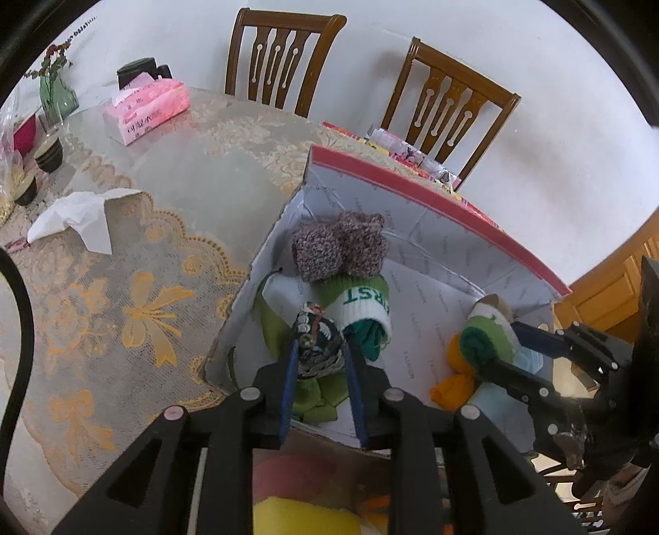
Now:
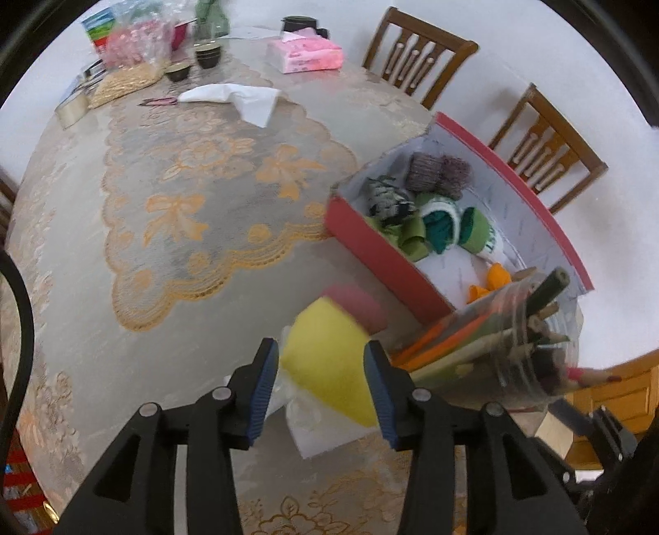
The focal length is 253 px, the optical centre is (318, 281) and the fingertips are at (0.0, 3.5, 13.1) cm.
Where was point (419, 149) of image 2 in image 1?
[303, 205]
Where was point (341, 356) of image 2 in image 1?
out of view
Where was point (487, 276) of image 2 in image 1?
[448, 358]
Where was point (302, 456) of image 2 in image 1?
out of view
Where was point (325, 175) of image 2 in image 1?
[196, 304]
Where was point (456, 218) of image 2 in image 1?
[385, 322]
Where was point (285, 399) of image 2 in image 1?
out of view
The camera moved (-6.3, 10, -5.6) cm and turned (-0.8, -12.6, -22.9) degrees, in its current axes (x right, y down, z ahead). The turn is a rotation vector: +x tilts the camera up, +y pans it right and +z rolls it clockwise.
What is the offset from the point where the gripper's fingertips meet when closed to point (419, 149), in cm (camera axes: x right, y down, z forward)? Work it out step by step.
Same point in image 1: (303, 205)
Lens distortion: too large to triangulate
Depth ≈ 25.8 cm
Right of the camera ≈ 12.3 cm
Down from the camera ≈ -16.0 cm
From the fingertips = (right, down, depth) - fingertips = (12.3, -16.0, 25.8) - (0.0, 3.5, 13.1) = (12.3, -19.5, 12.7) cm
Between the fingers? no
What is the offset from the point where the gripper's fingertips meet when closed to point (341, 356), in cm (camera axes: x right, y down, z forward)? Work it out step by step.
Same point in image 1: out of view, so can't triangulate
Depth ≈ 12.2 cm
Right of the camera ≈ 1.1 cm
Down from the camera ≈ 3.8 cm
From the fingertips = (right, down, depth) - fingertips = (1.1, 3.8, 12.2) - (0.0, 3.5, 13.1) = (1.1, 0.3, -0.9) cm
Between the fingers? yes
